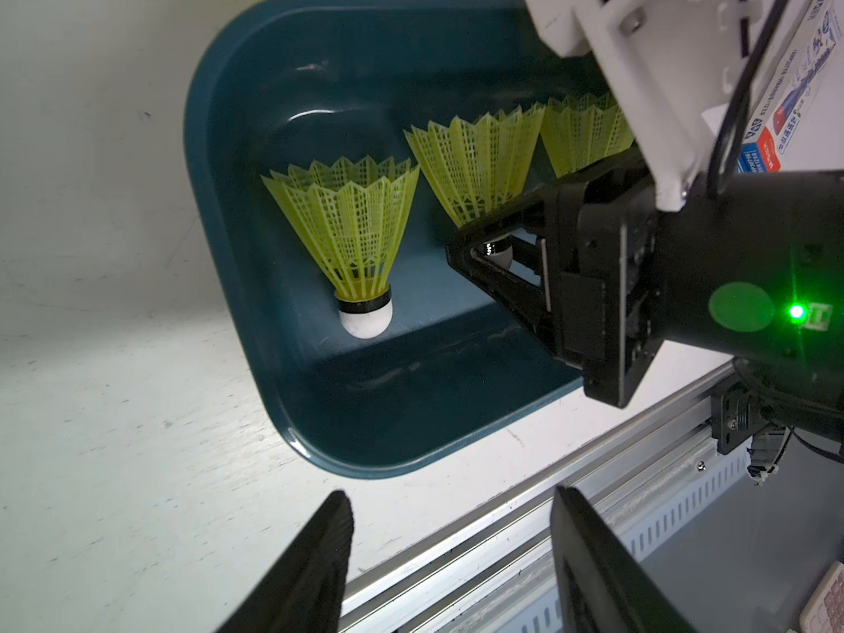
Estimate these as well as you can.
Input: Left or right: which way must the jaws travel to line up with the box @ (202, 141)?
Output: left
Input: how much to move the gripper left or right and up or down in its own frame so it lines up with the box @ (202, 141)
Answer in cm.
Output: left: 7.5; up: 7.6
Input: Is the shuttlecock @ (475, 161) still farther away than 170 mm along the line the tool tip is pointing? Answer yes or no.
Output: No
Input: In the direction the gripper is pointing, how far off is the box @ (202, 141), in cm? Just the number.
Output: 5.5
